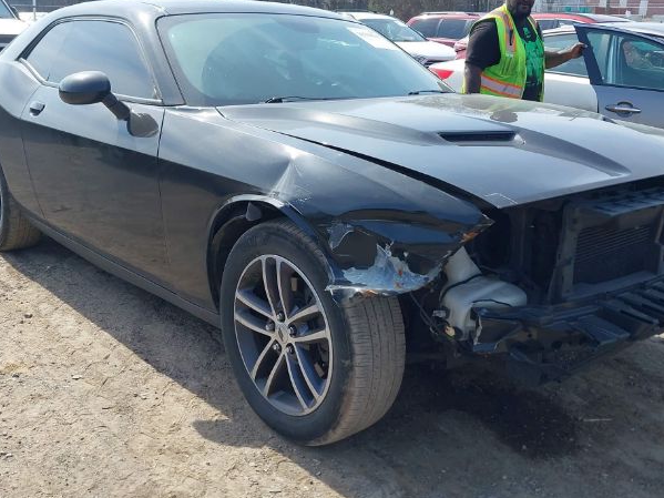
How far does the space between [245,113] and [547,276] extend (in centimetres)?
131

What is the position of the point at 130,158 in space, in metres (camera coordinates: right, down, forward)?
(-0.84, -0.38, 3.00)

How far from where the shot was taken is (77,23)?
3.82 metres

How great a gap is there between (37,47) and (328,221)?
109 inches

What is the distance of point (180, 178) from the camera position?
109 inches

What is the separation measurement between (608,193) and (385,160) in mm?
726

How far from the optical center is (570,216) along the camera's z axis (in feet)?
7.12

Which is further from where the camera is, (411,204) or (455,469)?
(455,469)

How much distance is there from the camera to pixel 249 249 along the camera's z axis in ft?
8.25

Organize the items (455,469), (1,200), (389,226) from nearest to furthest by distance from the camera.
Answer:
(389,226)
(455,469)
(1,200)

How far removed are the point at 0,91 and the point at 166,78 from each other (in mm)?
1644

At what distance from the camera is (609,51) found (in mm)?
5530

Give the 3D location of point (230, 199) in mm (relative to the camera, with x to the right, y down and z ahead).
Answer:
(-361, -178, 2555)

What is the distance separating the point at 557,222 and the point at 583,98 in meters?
3.66

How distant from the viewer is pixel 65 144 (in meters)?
3.42

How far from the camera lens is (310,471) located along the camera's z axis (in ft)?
8.09

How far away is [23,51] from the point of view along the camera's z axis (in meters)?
4.18

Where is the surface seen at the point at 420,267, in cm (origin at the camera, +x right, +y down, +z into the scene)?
(26, 5, 208)

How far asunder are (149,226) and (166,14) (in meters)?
1.03

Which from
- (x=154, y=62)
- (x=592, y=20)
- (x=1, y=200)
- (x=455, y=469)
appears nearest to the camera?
(x=455, y=469)

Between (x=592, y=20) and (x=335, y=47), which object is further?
(x=592, y=20)

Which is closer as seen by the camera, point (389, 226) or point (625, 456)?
point (389, 226)

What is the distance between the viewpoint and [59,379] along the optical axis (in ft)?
10.1
